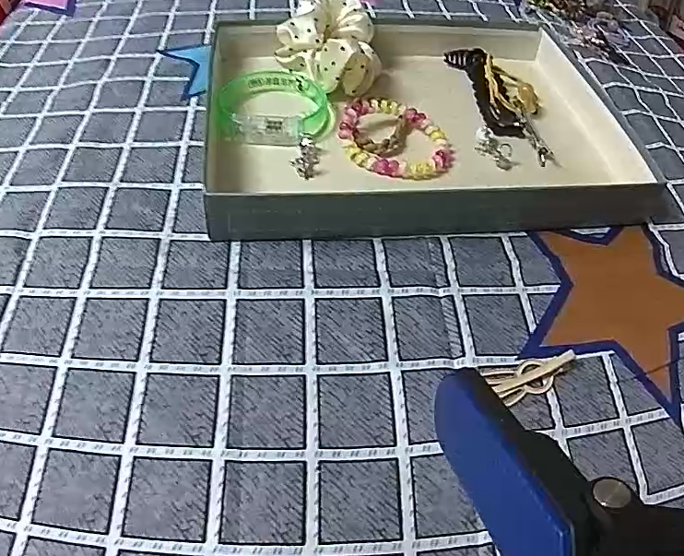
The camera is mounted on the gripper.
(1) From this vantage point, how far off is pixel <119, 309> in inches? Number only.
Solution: 10.6
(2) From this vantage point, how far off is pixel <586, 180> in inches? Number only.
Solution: 14.4
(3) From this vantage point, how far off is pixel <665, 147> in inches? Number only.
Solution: 15.9
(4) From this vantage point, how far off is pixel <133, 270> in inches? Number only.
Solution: 11.3
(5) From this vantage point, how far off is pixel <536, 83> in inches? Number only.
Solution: 17.5
